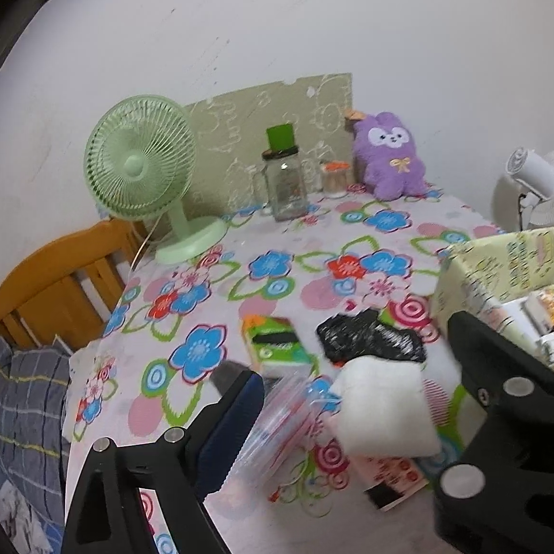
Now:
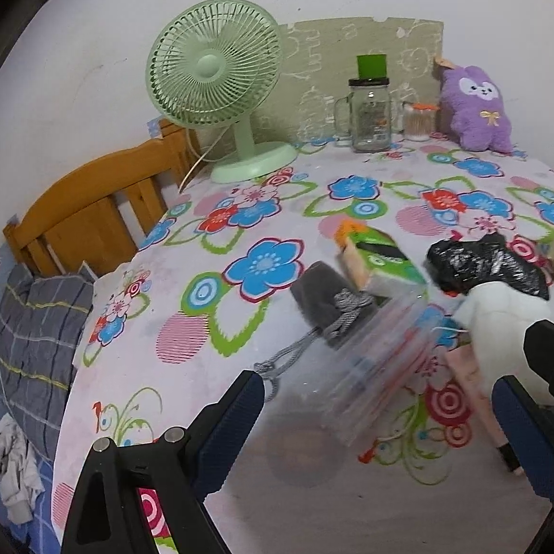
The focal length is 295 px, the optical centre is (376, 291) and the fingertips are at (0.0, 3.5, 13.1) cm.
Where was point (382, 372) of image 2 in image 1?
[275, 437]
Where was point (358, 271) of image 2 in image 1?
[255, 360]
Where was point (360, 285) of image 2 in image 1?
[258, 371]
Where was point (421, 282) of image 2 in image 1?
[309, 360]
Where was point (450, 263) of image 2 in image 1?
[331, 342]
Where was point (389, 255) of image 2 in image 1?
[281, 342]
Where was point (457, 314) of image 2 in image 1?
[333, 387]
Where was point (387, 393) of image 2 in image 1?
[282, 452]
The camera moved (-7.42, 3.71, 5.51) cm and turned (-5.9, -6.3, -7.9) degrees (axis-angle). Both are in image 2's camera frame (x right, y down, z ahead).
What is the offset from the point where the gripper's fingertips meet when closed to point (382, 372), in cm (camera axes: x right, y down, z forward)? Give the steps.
In image 1: (275, 437)
Lens distortion: too large to triangulate
Depth by eye: about 16.6 cm
Right of the camera = (x - centre x) * depth / focal length = (382 - 376) * 16.6 / 295 = 0.3 cm
Down from the camera = (y - centre y) * depth / focal length = (372 - 291) * 16.6 / 295 = 4.6 cm
From the fingertips = (right, down, depth) - fingertips = (0.3, 4.6, 16.6) - (0.0, 3.5, 13.1) = (0.3, 1.1, 3.5) cm
Would the fingertips close on that exact spot? no
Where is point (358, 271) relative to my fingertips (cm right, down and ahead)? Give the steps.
In image 1: (255, 360)
Lens distortion: too large to triangulate
Depth by eye: about 20.0 cm
Right of the camera = (x - centre x) * depth / focal length = (358 - 376) * 20.0 / 295 = -1.2 cm
Down from the camera = (y - centre y) * depth / focal length = (271 - 291) * 20.0 / 295 = -1.4 cm
From the fingertips = (right, down, depth) - fingertips = (-1.2, -1.4, 20.0) - (0.0, 3.5, 13.1) = (-1.2, -4.9, 6.9) cm
Would the fingertips close on that exact spot? no
